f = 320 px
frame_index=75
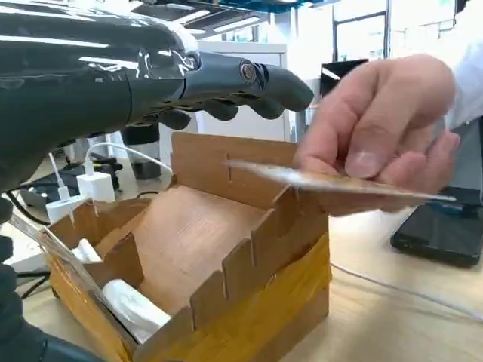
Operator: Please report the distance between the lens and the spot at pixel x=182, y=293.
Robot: 23.0 centimetres.
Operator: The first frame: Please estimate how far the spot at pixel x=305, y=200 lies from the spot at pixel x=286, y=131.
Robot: 38.3 centimetres.
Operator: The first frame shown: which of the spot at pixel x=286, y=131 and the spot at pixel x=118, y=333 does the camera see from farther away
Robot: The spot at pixel x=286, y=131.
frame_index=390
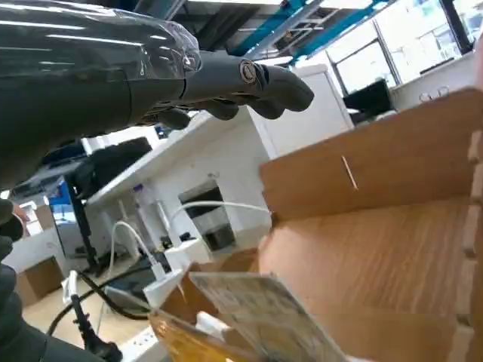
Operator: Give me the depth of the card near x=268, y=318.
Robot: 11.0 centimetres.
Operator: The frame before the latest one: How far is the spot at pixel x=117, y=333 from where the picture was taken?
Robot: 16.2 centimetres.
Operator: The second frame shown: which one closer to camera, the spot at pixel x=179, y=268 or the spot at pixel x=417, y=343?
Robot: The spot at pixel x=417, y=343.
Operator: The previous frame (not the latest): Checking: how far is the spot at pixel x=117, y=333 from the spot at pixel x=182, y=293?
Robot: 7.1 centimetres.
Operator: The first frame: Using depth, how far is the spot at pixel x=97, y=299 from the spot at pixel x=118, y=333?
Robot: 3.3 centimetres.
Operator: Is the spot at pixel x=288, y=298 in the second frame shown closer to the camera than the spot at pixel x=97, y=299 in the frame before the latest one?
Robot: Yes.
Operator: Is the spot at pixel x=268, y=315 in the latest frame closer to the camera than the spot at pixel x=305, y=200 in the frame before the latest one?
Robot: Yes.
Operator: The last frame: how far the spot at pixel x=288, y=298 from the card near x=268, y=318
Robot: 2.1 centimetres.
